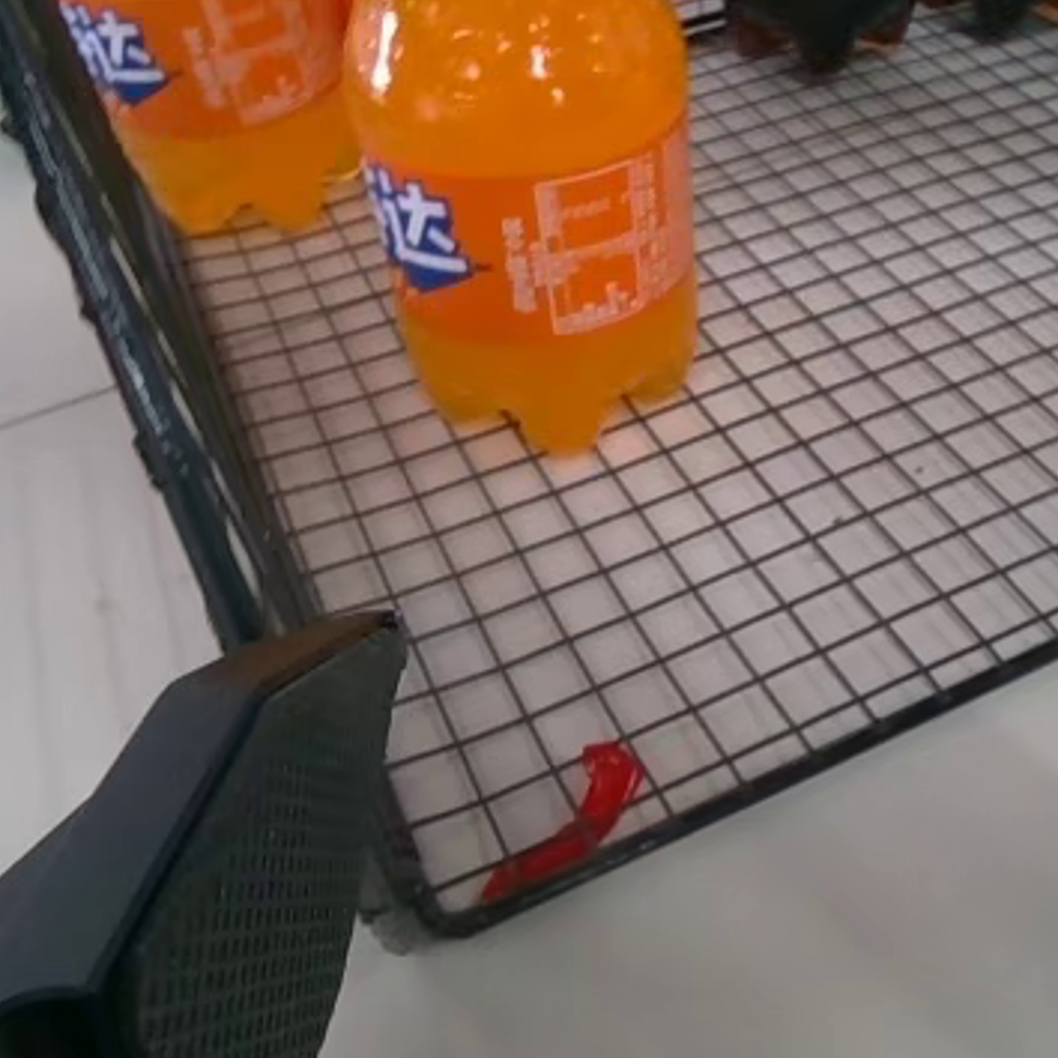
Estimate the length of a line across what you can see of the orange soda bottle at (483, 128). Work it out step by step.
True size ≈ 5.6 cm
Endpoints: (360, 141), (684, 108)
Size in pixels = sqrt((684 - 360)^2 + (141 - 108)^2) = 326 px
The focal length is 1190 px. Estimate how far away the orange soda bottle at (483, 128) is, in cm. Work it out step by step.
Distance from the camera = focal length * true size / size in pixels = 1190 * 5.6 / 326 = 20.4 cm
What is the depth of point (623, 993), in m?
0.166
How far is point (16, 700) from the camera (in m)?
0.207
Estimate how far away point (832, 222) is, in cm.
30.2
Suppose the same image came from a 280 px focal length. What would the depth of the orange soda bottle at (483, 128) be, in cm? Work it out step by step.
Distance from the camera = focal length * true size / size in pixels = 280 * 5.6 / 326 = 4.8 cm
